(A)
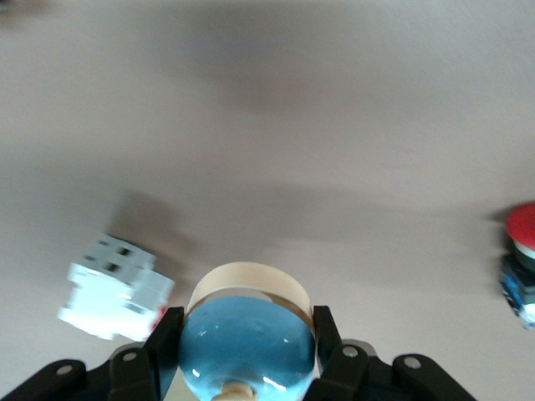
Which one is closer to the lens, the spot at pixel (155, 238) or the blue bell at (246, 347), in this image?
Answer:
the blue bell at (246, 347)
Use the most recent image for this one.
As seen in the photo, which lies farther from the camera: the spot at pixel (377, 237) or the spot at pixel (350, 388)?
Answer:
the spot at pixel (377, 237)
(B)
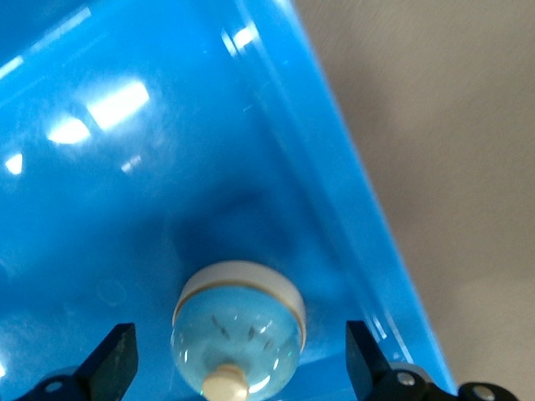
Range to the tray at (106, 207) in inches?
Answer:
6.4 inches
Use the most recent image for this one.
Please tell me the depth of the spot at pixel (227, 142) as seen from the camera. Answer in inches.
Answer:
5.6 inches
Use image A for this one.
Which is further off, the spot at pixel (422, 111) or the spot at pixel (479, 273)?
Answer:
the spot at pixel (479, 273)
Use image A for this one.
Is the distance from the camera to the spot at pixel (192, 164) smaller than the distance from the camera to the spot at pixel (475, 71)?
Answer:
no
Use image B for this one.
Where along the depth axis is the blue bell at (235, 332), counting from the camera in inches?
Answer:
5.7 inches
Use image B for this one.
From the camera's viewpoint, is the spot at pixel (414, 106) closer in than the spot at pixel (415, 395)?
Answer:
no
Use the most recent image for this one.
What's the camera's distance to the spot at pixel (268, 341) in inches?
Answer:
5.8 inches
